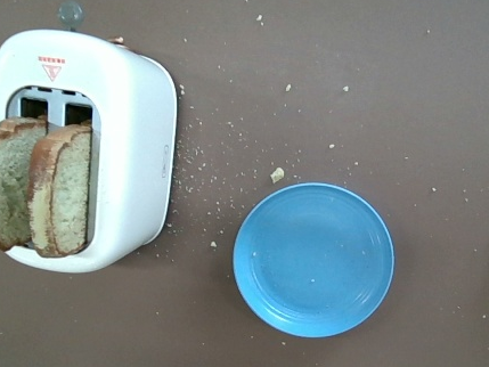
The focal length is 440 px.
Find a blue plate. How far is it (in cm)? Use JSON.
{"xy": [314, 250], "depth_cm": 56.2}
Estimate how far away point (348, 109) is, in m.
0.531
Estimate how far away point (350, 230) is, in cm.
55.1
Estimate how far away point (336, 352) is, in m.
0.596
